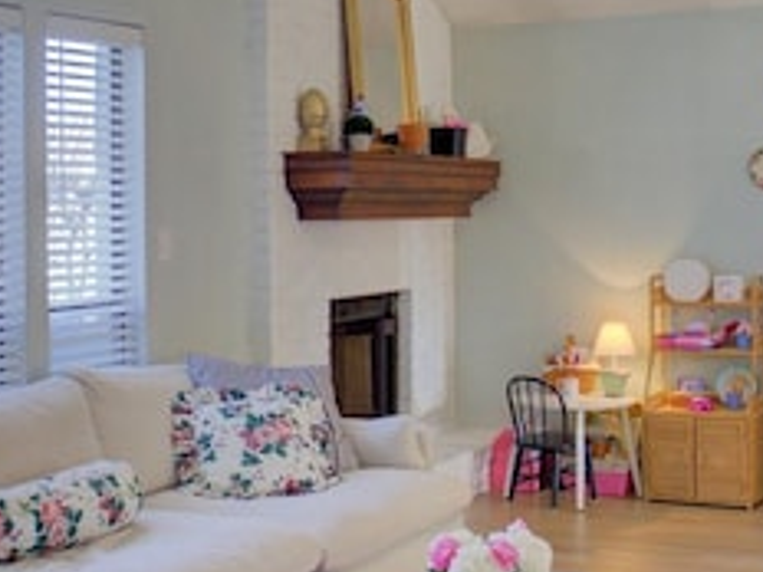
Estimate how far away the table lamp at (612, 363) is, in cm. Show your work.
Endpoints: (614, 320), (614, 397)
True span ≈ 39.0 cm
Span in pixels = 397 − 320 = 77 px
Focal length ≈ 1410 px
Depth = focal length × true span / span in pixels = 1410 × 39.0 / 77 = 714.2 cm
